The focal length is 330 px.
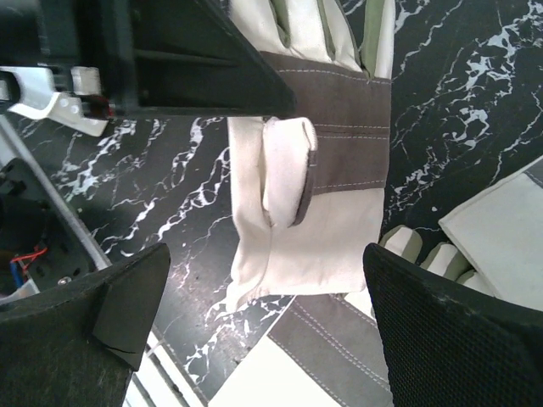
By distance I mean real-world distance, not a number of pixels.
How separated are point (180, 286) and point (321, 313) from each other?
0.151 m

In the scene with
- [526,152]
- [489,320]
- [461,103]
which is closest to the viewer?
[489,320]

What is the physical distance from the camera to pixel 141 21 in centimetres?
13.4

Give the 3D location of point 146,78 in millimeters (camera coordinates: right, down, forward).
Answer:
(-52, -54, 137)

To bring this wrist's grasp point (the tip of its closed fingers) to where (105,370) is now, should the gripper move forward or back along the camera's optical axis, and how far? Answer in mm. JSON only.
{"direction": "back", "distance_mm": 57}

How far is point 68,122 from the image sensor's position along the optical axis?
1.225ft

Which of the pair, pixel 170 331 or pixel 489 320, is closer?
pixel 489 320

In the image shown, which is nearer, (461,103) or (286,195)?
(286,195)

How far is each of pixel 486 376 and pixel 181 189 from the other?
34.9 centimetres

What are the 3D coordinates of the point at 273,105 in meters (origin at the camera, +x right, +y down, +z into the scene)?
(0.001, -0.050, 0.164)

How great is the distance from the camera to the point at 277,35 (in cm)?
16.6

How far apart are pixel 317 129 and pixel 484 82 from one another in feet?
0.803

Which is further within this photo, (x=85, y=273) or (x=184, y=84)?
(x=85, y=273)

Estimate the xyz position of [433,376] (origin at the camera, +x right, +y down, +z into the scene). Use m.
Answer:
(0.043, 0.045, 0.087)

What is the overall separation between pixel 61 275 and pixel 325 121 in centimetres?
35.8

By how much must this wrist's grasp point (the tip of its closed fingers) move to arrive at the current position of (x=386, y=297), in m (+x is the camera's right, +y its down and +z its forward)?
(0.044, 0.014, -0.027)

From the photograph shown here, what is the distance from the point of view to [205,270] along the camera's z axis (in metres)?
0.353

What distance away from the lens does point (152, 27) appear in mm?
136

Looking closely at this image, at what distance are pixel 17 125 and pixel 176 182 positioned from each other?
0.267 meters

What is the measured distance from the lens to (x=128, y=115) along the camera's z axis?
13.0cm

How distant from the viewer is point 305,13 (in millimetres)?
178

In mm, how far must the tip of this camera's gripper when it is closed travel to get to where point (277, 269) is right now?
56

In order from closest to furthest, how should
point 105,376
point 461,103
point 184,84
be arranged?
point 105,376 → point 184,84 → point 461,103

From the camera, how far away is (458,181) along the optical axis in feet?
1.029

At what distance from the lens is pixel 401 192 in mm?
323

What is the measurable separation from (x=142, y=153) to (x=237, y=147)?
27.4cm

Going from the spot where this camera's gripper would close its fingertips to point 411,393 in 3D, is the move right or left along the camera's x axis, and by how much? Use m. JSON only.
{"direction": "right", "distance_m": 0.045}
